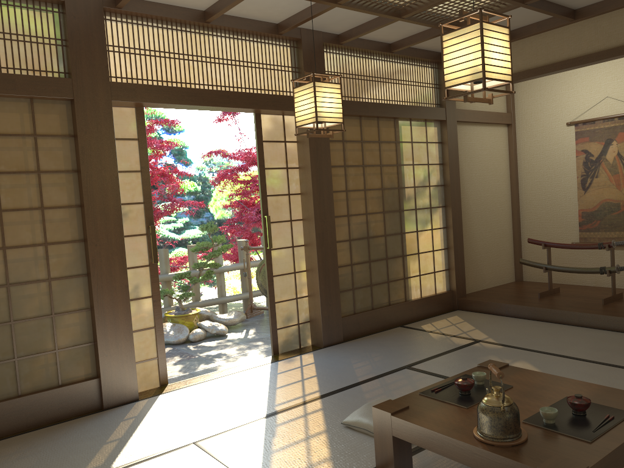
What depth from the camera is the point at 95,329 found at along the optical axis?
3878mm

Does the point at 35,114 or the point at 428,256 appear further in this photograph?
the point at 428,256

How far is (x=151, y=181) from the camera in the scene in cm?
775

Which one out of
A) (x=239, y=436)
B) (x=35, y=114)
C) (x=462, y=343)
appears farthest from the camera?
(x=462, y=343)

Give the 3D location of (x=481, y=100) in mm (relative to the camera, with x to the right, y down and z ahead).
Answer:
(782, -613, 2489)

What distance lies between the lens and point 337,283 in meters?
5.25

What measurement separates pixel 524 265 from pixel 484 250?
2.61 ft

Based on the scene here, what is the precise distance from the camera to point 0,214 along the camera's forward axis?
11.7 feet

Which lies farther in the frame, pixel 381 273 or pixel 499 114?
pixel 499 114

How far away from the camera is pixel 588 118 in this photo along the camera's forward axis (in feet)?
21.0

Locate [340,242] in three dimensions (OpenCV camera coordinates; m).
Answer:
(0.29, 0.09, 5.40)

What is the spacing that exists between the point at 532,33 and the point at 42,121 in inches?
178

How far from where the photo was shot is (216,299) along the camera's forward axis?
293 inches

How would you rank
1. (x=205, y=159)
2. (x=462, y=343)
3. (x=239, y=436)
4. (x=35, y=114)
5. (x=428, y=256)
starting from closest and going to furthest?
(x=239, y=436) → (x=35, y=114) → (x=462, y=343) → (x=428, y=256) → (x=205, y=159)

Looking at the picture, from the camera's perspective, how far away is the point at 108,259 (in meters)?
3.92

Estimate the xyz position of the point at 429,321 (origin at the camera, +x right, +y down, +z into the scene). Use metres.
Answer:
(1.28, 0.95, 5.88)

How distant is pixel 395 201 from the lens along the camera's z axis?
5873 millimetres

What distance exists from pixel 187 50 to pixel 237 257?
16.6 ft

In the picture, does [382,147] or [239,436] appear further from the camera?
[382,147]

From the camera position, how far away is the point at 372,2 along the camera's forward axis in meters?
4.33

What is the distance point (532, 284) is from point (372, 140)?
3.04 meters

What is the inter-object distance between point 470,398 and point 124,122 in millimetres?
3175

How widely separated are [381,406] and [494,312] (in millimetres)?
3739
